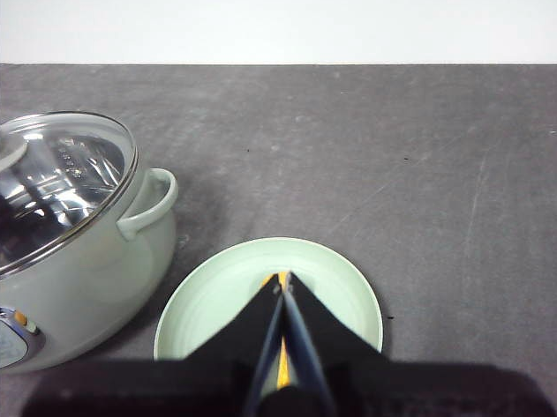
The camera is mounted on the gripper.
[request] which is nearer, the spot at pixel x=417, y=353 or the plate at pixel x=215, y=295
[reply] The spot at pixel x=417, y=353
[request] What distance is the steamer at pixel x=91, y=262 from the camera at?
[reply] Approximately 12.6 inches
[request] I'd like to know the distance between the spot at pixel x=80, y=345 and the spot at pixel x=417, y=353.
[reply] Approximately 11.4 inches
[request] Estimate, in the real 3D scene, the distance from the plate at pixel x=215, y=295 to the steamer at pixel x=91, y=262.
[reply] Approximately 5.0 inches
